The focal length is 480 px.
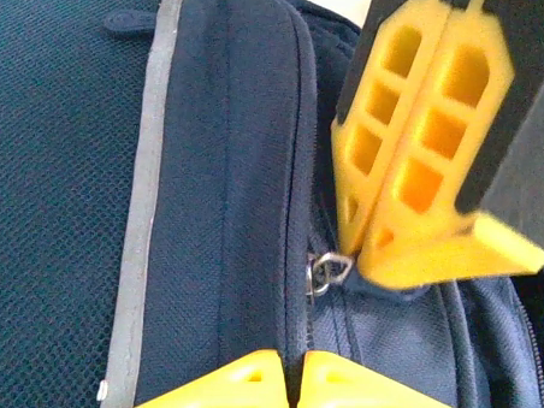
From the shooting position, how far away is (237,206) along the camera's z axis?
0.393ft

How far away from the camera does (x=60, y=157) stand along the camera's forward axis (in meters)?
0.13

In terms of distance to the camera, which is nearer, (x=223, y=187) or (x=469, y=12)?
(x=469, y=12)

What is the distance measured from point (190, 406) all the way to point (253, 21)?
11.4cm

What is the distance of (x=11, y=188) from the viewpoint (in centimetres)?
12.7

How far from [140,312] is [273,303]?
0.107ft

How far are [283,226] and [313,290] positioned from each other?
0.052ft

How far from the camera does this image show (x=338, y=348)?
10.9 centimetres

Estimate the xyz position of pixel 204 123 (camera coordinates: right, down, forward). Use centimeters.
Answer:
(-1.9, -2.3, 13.5)

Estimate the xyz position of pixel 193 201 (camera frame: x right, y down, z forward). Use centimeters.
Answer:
(-2.0, -0.1, 12.4)

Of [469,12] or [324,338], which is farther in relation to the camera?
[324,338]

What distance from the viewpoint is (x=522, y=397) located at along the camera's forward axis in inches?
4.94

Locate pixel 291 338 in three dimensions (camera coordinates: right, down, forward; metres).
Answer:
(0.004, 0.027, 0.096)

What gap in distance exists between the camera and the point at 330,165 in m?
0.13

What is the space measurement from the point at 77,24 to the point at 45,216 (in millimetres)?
68

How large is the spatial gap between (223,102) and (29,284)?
0.07 metres

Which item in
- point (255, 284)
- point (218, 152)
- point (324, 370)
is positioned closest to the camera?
point (324, 370)

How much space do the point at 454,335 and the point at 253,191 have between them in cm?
6.4

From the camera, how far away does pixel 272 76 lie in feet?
0.43

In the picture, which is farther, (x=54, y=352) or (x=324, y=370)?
(x=54, y=352)

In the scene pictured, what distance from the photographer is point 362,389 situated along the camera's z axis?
0.244 ft

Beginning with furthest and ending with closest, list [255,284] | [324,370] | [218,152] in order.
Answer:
1. [218,152]
2. [255,284]
3. [324,370]

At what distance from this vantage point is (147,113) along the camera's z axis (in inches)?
5.34
